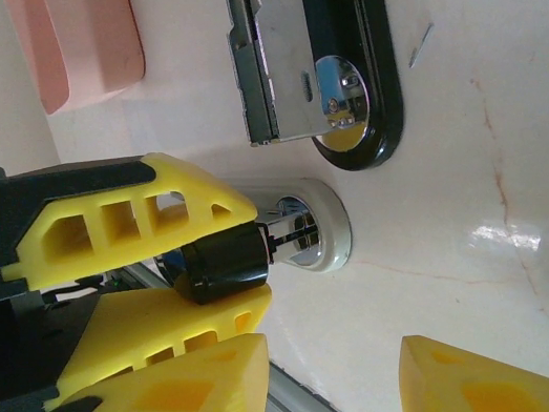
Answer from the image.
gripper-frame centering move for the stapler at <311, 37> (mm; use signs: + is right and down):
-6, -63
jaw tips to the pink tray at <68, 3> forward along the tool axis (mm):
168
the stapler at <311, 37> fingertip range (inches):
3.2
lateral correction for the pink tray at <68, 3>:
left
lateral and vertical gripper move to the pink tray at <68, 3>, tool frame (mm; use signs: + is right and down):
-139, -71
